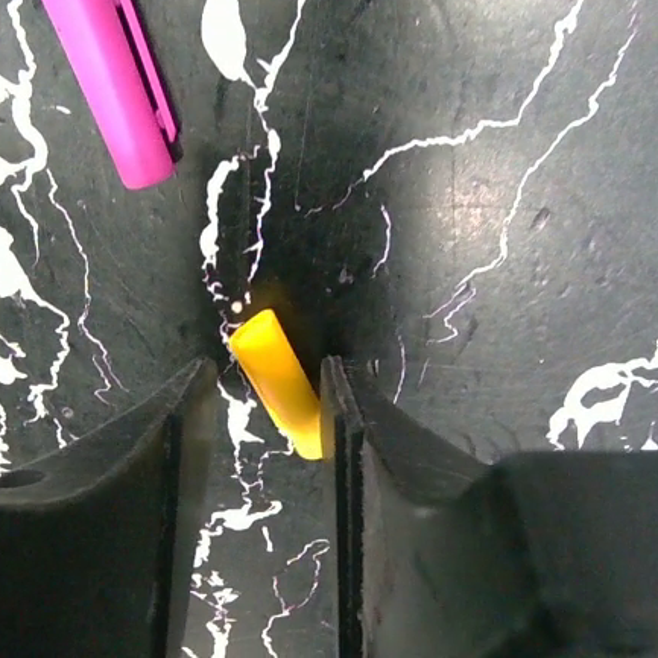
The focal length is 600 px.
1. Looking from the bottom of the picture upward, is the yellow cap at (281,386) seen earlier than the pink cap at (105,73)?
yes
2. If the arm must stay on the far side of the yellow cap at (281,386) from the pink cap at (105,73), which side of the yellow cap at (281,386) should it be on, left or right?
right
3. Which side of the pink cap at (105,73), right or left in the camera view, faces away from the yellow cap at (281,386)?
left
